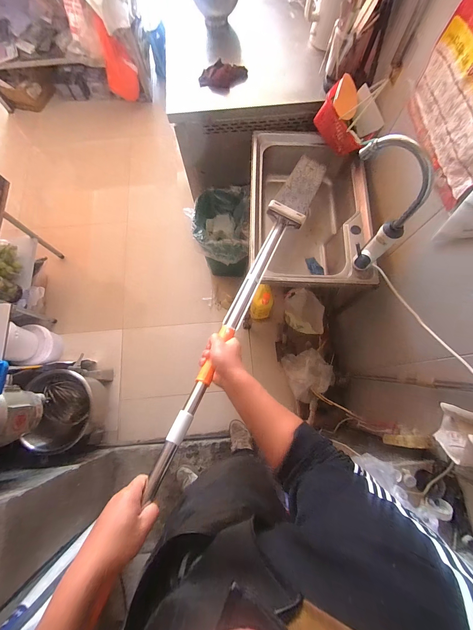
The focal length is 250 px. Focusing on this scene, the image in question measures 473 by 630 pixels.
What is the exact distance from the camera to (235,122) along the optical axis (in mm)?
1073

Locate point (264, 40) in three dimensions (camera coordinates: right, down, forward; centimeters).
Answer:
(13.3, -129.8, 120.6)

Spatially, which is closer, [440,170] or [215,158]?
[440,170]

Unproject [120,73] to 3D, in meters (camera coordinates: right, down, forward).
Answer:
(-0.847, -1.760, 1.856)

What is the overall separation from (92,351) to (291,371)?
4.031 feet

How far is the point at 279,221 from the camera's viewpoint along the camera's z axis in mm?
831

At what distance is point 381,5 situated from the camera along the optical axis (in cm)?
82.3

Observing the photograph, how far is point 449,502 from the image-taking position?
0.712 metres

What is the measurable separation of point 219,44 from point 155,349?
1.546 meters

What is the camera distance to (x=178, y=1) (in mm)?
1733

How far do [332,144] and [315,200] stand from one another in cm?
24.9

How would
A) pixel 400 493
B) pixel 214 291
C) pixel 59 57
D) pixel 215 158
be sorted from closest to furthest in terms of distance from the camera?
1. pixel 400 493
2. pixel 215 158
3. pixel 214 291
4. pixel 59 57

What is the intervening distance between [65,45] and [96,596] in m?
2.935

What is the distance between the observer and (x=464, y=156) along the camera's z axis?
2.037 ft

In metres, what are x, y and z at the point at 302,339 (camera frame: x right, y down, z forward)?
(0.402, 0.151, 1.557)

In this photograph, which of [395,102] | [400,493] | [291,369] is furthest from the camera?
[291,369]

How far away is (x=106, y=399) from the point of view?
145.2cm

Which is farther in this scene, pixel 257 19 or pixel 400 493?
pixel 257 19

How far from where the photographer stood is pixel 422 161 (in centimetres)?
58.2

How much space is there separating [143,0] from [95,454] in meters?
2.780

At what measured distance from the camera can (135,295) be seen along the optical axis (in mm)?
1694

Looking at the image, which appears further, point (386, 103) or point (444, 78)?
point (386, 103)

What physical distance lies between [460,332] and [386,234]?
12.76 inches
